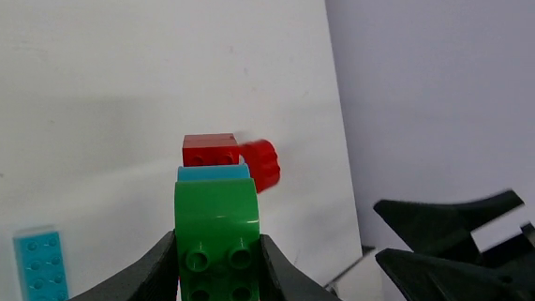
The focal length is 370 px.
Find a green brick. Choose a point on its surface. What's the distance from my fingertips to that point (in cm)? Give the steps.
Where the fingertips would meet: pixel (219, 239), depth ≈ 14.9 cm
Green brick: pixel (217, 225), depth ≈ 13.3 cm
Ahead = object depth - fingertip depth = 13.3 - 14.9 = -1.6 cm
Right of the fingertips ≈ 0.0 cm
Down from the fingertips ≈ -0.7 cm
Straight-line distance = √(ahead² + right² + down²) = √((-1.6)² + 0.0² + (-0.7)²) = 1.7 cm
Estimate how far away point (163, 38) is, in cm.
42.0
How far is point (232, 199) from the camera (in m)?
0.137
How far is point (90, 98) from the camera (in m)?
0.356
